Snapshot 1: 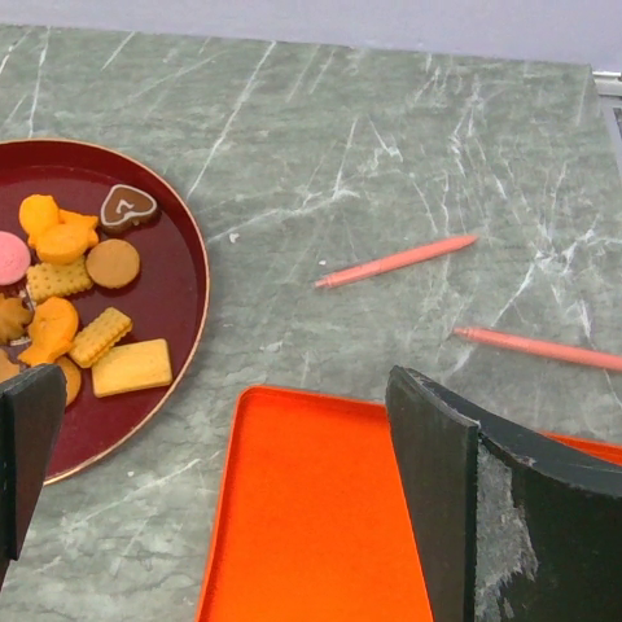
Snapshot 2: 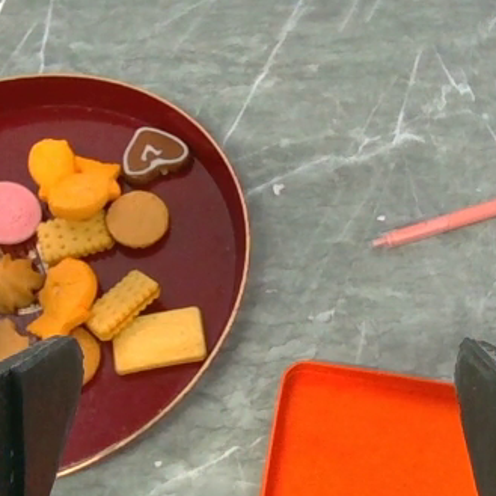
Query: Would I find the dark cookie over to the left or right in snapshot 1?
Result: left
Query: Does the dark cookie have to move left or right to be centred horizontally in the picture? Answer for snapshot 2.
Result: right
